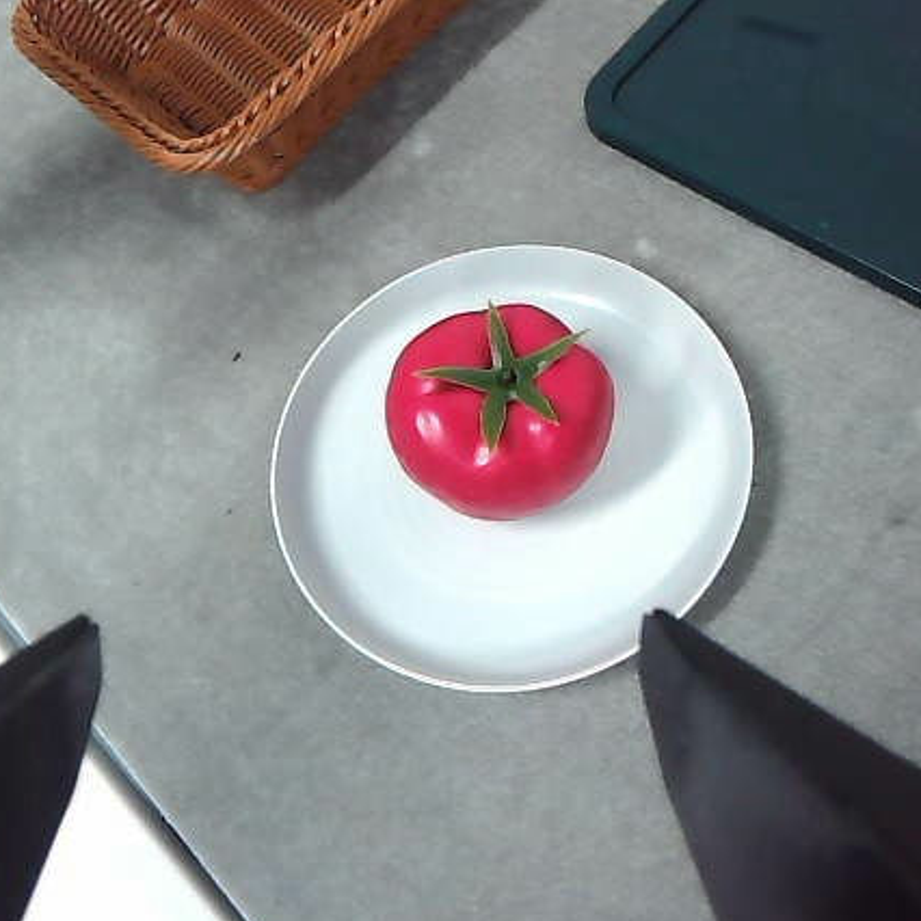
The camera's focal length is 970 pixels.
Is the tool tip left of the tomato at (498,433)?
yes
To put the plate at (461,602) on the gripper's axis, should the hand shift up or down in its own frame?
down
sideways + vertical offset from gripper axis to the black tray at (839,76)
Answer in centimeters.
right 20.0 / up 5.4
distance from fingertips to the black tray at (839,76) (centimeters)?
39.4
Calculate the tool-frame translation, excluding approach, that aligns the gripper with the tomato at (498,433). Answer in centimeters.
right 4.3 / down 5.5
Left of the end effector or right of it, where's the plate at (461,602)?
right
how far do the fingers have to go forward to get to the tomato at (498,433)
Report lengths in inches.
7.9
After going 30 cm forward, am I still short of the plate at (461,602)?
no
